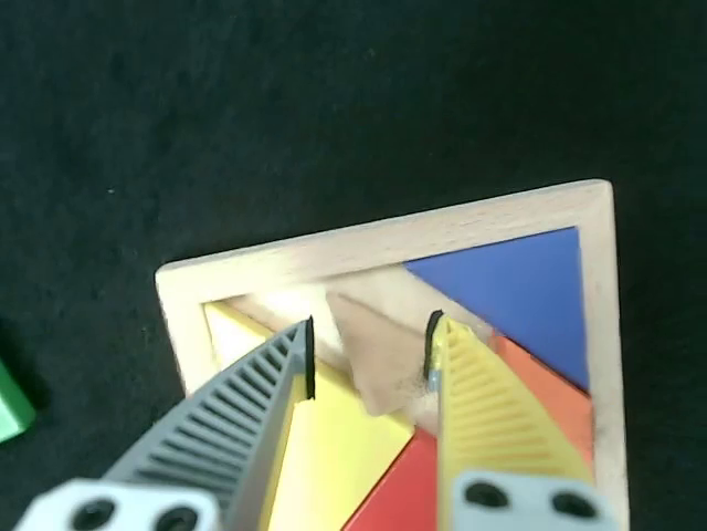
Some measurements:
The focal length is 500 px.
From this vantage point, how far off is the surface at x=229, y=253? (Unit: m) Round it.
Estimated at 0.13 m.

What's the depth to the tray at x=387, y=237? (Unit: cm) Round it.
Its depth is about 13 cm.

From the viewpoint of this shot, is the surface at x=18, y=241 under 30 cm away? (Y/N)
Y

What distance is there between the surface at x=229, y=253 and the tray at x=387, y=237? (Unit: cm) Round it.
Somewhere around 4 cm.

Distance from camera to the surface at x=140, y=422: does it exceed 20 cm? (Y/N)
N

